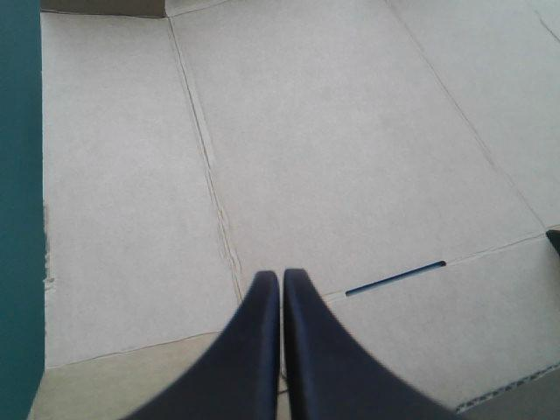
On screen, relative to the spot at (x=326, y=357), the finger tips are higher.
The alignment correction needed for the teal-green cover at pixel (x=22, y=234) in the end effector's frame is 16.8 centimeters left and 5.9 centimeters down.
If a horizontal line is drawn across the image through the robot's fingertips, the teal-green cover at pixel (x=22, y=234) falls above it.
